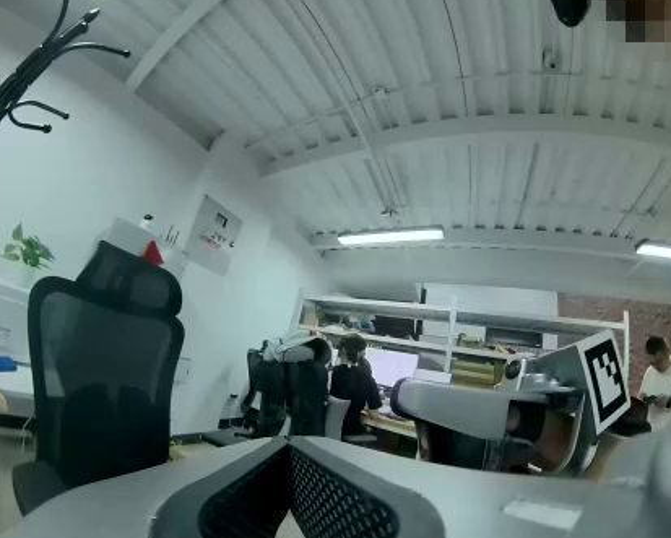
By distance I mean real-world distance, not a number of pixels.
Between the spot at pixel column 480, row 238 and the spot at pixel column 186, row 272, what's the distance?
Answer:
Estimated: 302 cm.
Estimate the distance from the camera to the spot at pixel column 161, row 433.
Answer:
Roughly 53 cm.
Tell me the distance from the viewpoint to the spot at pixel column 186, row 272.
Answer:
The depth is 163 cm.
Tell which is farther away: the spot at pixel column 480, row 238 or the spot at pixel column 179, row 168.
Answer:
That would be the spot at pixel column 480, row 238.
